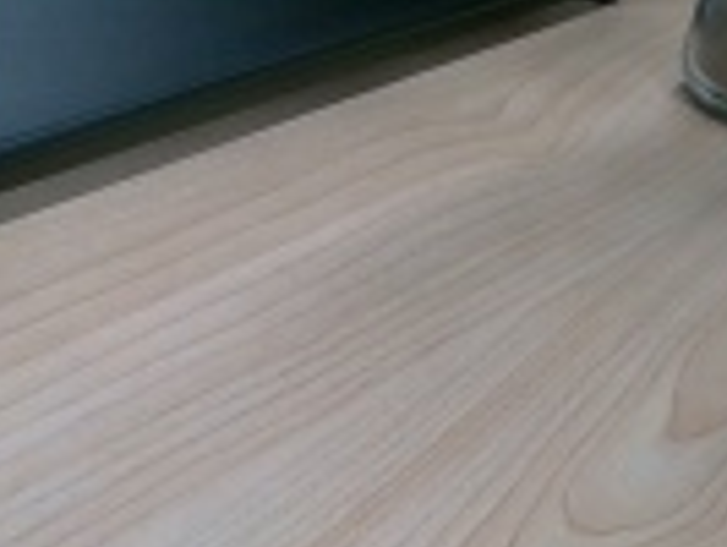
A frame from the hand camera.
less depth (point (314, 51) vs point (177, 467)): Point (177, 467)
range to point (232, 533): 0.223 meters
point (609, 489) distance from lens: 0.255 meters
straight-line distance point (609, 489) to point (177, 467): 0.091 meters
